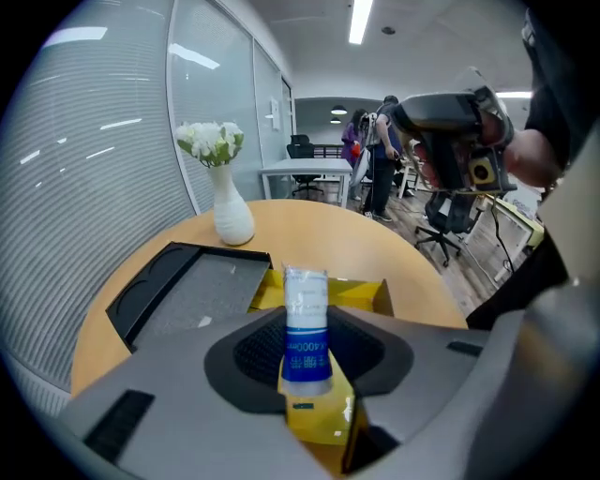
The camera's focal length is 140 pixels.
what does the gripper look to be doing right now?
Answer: It seems to be handling a small white and blue cylindrical item over a round table, near an open box.
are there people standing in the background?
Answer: Yes, further back in the room.
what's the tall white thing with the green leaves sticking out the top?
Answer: It's a white vase holding white flowers.
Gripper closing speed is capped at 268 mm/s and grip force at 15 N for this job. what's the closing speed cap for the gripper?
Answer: 268 mm/s
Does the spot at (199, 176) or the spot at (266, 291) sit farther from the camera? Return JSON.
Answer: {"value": "spot at (199, 176)"}
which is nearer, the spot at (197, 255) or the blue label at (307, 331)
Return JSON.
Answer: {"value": "blue label at (307, 331)"}
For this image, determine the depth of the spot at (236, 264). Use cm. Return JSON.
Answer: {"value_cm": 21.7}
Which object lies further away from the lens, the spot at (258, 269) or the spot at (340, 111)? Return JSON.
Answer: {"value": "spot at (340, 111)"}
